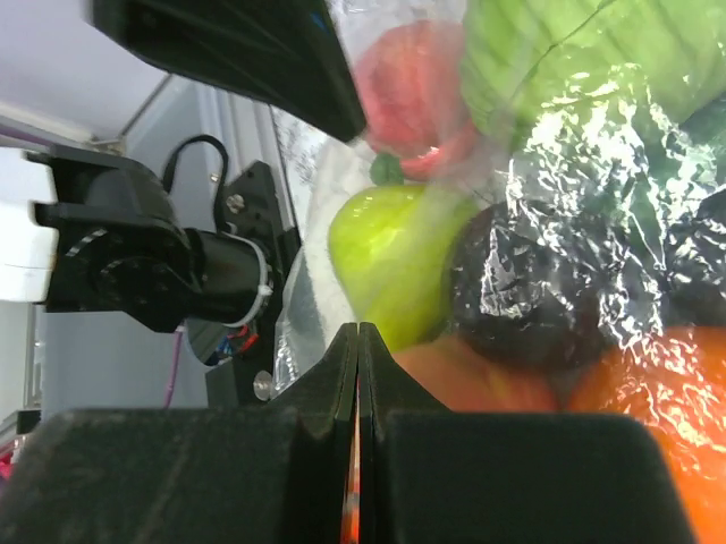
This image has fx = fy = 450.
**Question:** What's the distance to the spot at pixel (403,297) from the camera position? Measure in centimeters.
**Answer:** The camera sees the spot at pixel (403,297) at a depth of 17.8 cm.

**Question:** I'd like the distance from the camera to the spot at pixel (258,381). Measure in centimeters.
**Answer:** Measured from the camera, the spot at pixel (258,381) is 31.6 cm away.

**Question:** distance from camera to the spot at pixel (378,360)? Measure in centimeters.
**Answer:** Seen from the camera, the spot at pixel (378,360) lies at a depth of 10.6 cm.

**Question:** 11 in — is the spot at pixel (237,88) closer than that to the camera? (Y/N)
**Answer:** Y

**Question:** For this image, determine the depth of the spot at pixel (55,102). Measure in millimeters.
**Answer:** The z-distance from the camera to the spot at pixel (55,102) is 505 mm.

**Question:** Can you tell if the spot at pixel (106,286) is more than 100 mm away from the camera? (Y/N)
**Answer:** Y

